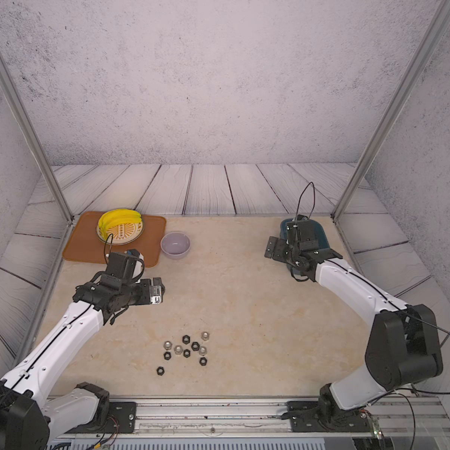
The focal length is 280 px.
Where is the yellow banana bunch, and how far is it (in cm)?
(108, 219), 115.1 cm
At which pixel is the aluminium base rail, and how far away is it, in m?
(259, 415), 0.757 m
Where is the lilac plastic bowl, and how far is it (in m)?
(174, 245), 1.090 m
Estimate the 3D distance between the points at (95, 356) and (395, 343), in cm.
75.2
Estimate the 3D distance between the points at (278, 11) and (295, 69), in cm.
16.3
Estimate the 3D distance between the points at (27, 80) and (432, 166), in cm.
119.2
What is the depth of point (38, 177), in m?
1.04
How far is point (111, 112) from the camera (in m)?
0.93
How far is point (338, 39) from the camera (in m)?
0.78
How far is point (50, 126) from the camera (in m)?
0.96
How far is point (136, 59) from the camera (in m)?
0.81
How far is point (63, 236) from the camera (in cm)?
122.5
